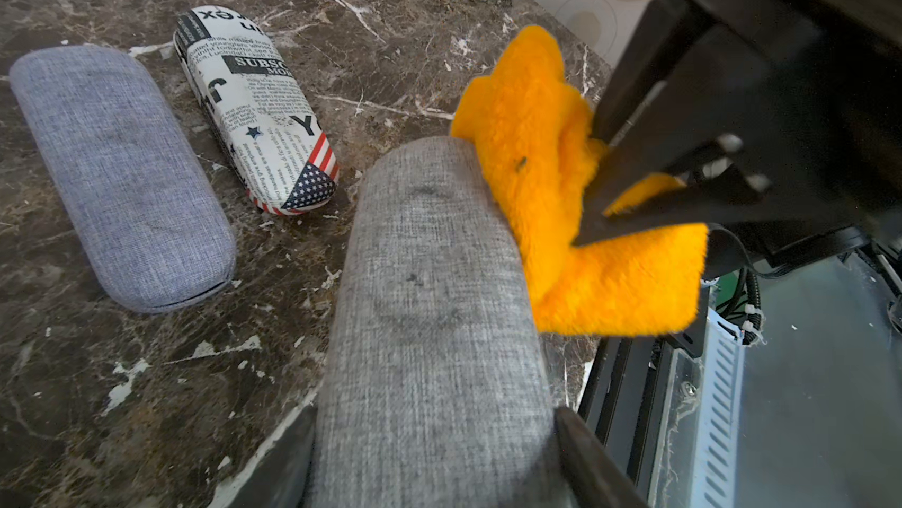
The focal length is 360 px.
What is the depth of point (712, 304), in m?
0.367
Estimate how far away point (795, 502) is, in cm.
28.2
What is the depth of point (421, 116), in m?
0.327
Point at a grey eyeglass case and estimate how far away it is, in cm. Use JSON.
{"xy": [144, 209], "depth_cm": 17.4}
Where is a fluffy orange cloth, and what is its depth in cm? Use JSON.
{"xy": [624, 285], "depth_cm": 14.8}
